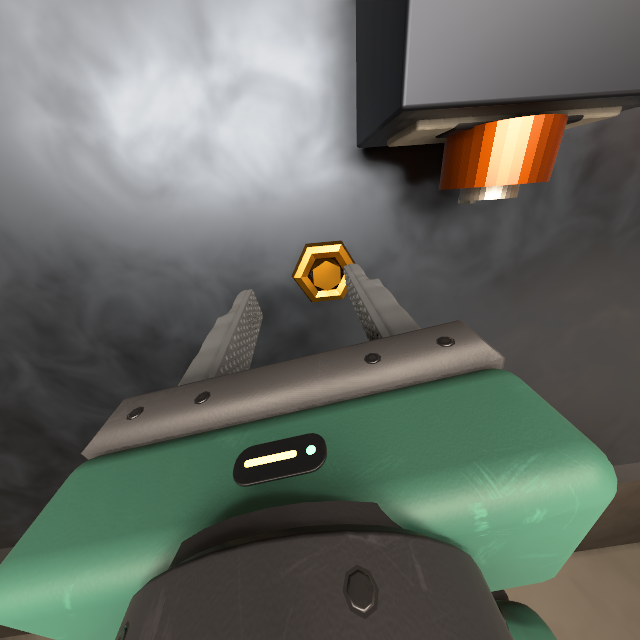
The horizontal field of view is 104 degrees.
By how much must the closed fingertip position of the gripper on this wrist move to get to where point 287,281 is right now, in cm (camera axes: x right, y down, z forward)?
(-1.6, -1.5, 4.3)

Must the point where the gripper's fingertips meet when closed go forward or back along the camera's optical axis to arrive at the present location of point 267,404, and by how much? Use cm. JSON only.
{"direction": "back", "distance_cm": 12.1}

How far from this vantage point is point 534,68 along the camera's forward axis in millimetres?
103

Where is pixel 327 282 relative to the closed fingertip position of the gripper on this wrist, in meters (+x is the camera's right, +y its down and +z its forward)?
(0.020, -0.011, 0.023)

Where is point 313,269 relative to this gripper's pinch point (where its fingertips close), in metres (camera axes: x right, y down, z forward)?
(0.008, -0.021, 0.018)

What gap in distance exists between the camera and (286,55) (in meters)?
0.16

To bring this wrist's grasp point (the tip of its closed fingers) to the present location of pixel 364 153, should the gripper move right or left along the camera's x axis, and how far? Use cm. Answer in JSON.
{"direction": "right", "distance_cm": 4.8}

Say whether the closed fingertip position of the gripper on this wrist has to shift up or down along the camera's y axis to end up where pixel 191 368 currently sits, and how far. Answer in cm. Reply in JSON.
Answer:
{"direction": "down", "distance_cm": 4.2}

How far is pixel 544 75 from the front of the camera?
4.10 inches

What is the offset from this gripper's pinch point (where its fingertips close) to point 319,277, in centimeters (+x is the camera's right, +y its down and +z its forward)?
(1.3, -1.5, 2.1)

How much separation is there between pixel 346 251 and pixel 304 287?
46 mm

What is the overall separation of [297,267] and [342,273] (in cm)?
3.9

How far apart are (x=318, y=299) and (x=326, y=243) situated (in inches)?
1.89

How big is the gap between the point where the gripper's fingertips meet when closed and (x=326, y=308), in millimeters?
62

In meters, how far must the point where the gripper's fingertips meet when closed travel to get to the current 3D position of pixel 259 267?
0.06

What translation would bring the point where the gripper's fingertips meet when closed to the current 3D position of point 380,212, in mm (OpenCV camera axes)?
(65, -70, 23)

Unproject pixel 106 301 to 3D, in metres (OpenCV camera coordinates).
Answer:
(-0.192, -0.017, 0.221)

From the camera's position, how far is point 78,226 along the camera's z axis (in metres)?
0.19

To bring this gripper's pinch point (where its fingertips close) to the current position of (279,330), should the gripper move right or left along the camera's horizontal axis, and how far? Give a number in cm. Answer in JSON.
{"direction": "left", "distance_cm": 2.7}

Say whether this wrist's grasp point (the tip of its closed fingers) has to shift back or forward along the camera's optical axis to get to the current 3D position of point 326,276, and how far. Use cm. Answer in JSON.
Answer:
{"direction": "forward", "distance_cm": 2.1}
